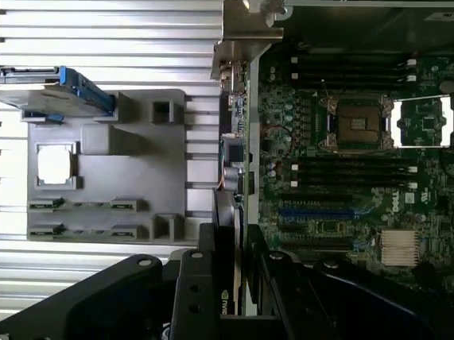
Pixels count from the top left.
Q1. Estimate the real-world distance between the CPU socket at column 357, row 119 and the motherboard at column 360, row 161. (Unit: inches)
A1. 2.1 in.

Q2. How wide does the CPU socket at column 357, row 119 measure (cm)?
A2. 7.8 cm.

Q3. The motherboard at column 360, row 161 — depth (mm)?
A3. 400 mm.

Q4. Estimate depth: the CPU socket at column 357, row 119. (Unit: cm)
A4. 40.1 cm.

